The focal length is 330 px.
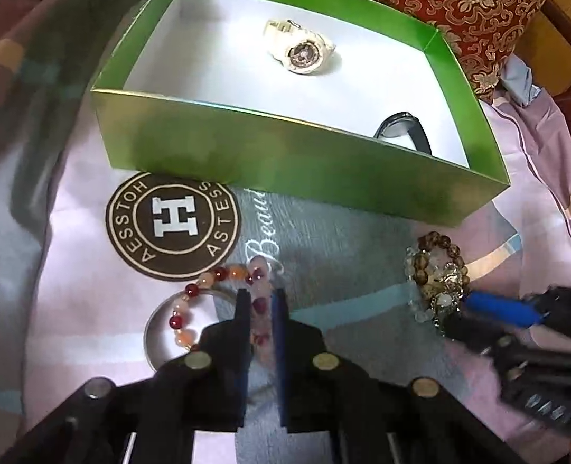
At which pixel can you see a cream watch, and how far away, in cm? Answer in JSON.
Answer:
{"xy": [299, 47], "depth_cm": 25.0}

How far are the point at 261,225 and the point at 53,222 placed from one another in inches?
5.13

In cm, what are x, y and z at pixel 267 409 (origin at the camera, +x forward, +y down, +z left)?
(15.3, 9.4, 0.8)

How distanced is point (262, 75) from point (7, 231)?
0.231 meters

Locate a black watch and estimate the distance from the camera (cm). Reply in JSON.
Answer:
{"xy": [403, 127], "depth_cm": 25.6}

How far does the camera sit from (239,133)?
6.31 inches

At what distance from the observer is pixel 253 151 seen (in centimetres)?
17.5

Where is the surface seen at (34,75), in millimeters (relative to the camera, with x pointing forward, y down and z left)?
(143, -99, 159)

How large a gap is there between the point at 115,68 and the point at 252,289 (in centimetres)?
15.0

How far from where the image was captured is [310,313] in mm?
188

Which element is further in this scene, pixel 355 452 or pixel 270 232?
pixel 270 232

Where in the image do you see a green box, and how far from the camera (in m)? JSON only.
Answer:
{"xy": [285, 165], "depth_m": 0.186}

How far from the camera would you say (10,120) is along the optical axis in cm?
13.2

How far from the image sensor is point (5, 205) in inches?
5.12

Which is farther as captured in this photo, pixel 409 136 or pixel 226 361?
pixel 409 136

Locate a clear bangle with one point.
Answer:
[159, 328]

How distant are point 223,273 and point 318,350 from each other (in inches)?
4.10

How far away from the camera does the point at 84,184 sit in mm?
172

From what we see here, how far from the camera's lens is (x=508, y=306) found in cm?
17.4

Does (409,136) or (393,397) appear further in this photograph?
(409,136)

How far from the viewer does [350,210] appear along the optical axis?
22.8cm
